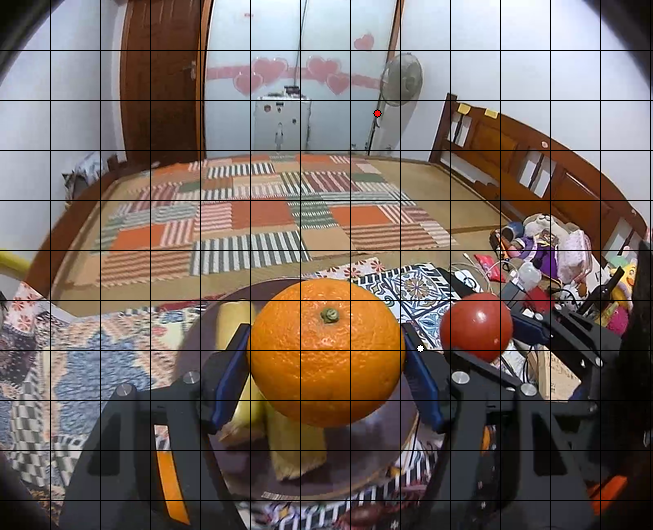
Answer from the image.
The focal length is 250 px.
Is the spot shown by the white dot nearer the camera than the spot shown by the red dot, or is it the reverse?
the spot shown by the white dot
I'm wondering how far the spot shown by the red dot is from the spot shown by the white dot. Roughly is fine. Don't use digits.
two hundred three centimetres
